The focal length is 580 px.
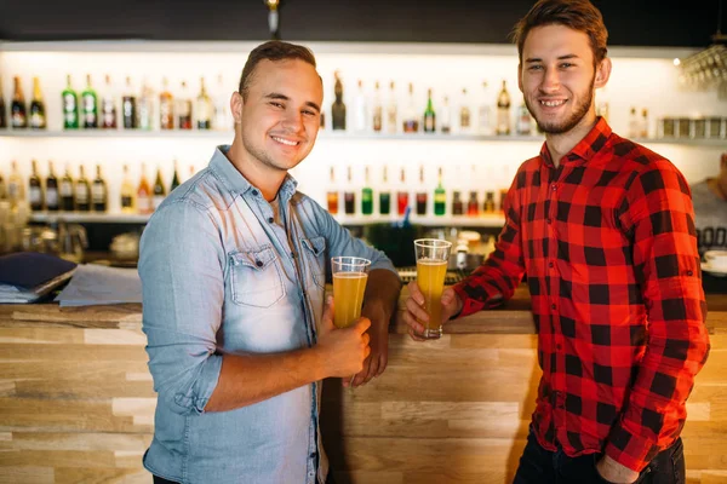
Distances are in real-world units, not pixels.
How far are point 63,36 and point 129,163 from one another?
2.72 feet

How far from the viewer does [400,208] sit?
12.5 feet

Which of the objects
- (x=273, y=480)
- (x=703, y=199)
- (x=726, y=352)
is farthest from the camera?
(x=703, y=199)

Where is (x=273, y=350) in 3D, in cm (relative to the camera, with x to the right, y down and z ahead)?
(-19, 23, 122)

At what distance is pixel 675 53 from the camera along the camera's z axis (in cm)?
348

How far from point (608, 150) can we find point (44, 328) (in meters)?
1.73

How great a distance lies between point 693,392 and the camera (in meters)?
1.84

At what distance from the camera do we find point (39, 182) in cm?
374

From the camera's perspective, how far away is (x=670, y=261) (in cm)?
113

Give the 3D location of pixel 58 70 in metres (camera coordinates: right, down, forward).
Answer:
(-1.94, -1.09, 3.73)

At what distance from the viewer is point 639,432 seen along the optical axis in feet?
3.77

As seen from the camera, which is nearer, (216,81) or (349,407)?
(349,407)

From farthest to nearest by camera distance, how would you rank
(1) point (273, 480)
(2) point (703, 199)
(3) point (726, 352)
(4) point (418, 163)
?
(4) point (418, 163), (2) point (703, 199), (3) point (726, 352), (1) point (273, 480)

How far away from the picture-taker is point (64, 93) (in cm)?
363

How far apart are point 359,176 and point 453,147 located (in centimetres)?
65

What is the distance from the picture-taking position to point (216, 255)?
3.73ft

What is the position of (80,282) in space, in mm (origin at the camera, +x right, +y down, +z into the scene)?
(-936, 134, 1936)

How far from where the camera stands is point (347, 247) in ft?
5.38

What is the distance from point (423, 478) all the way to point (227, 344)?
1031 mm

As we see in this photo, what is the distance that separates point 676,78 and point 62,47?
3752 millimetres

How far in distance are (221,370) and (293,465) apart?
0.35 metres

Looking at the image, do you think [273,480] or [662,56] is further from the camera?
[662,56]
